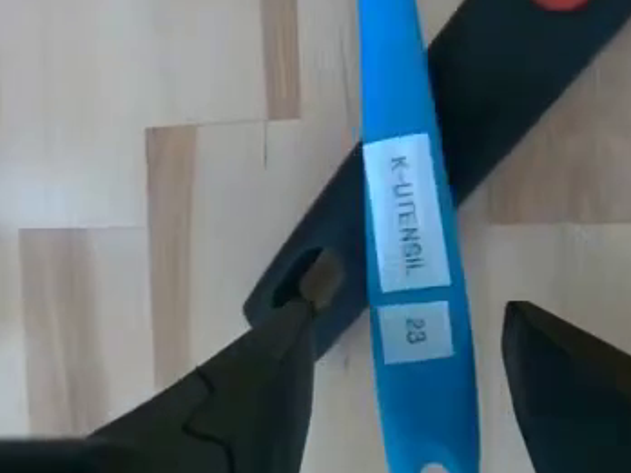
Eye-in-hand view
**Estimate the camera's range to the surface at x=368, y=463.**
Roughly 14.2 centimetres.

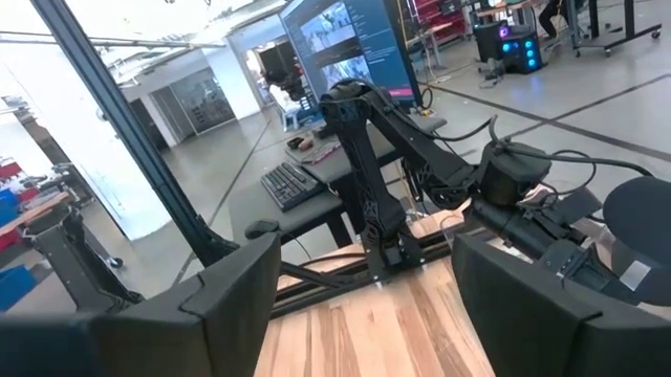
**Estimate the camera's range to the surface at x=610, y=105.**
Roughly 285.9 centimetres.

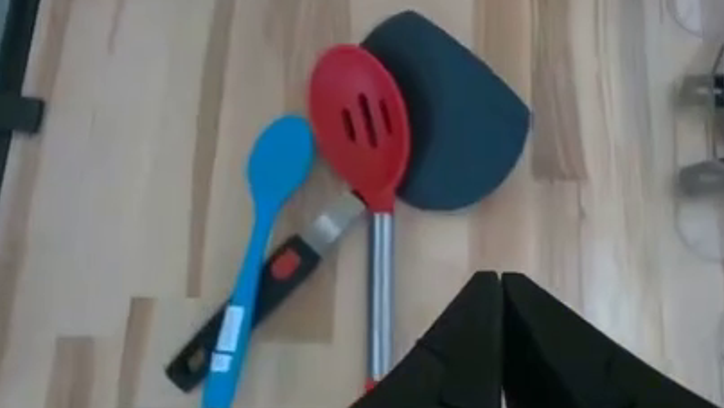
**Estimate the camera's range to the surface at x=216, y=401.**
Roughly 34.5 centimetres.

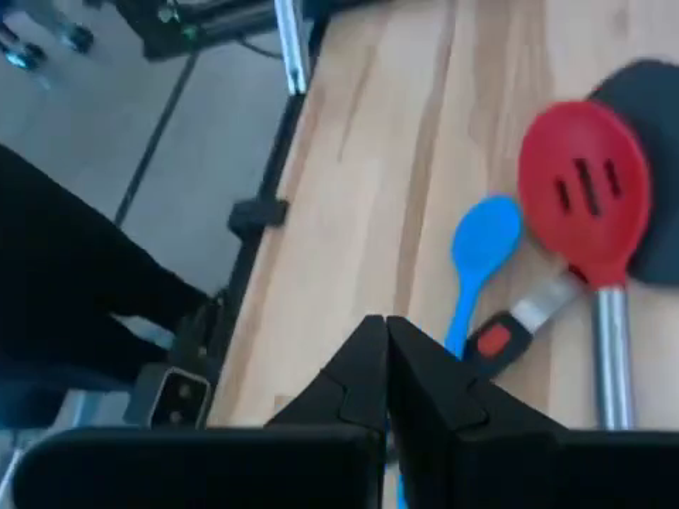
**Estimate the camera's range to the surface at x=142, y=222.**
Roughly 186.5 centimetres.

